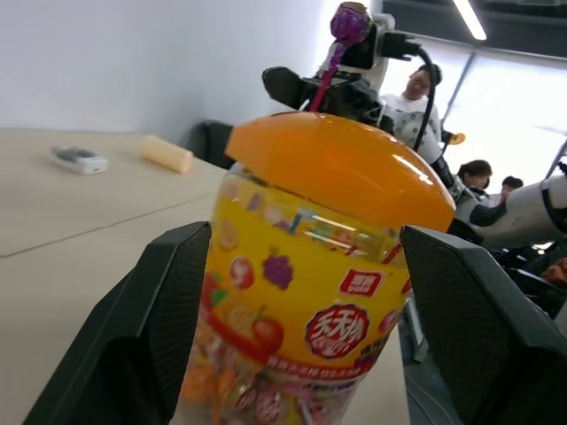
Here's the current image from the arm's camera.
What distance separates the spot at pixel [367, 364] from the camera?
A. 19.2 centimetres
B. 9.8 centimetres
A
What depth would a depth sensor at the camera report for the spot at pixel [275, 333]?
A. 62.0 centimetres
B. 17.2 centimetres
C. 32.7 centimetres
B
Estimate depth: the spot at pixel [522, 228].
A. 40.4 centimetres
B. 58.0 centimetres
A
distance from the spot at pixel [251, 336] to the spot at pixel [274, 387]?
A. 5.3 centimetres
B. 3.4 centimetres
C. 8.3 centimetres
B
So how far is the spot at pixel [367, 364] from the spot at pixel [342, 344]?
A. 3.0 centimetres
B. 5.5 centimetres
A
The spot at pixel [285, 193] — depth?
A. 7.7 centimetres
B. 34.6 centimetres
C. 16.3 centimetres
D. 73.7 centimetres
C
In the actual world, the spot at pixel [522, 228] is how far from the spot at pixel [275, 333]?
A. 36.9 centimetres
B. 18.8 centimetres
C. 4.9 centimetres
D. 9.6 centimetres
A
